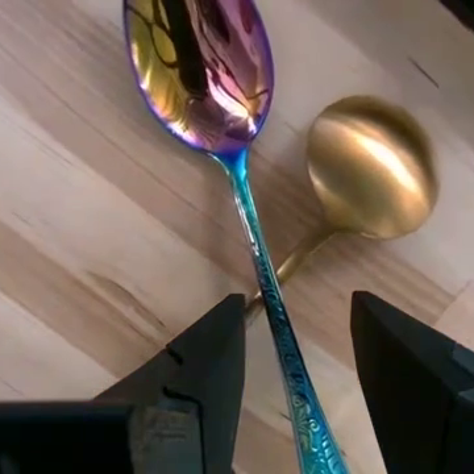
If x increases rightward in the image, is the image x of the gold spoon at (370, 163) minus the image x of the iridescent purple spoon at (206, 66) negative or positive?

positive

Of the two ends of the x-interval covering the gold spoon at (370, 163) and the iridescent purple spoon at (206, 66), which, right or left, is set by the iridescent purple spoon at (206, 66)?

left

